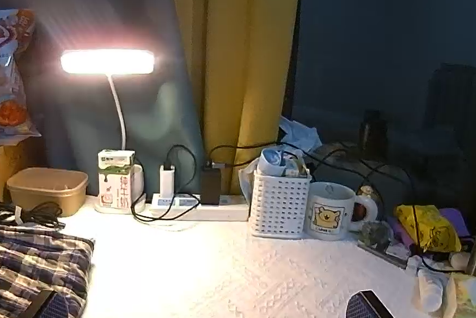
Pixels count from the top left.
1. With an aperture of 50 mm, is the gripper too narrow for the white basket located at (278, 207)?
Yes.
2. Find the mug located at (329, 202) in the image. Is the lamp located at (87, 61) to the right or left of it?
Left.
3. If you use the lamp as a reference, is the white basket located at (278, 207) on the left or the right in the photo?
Right.
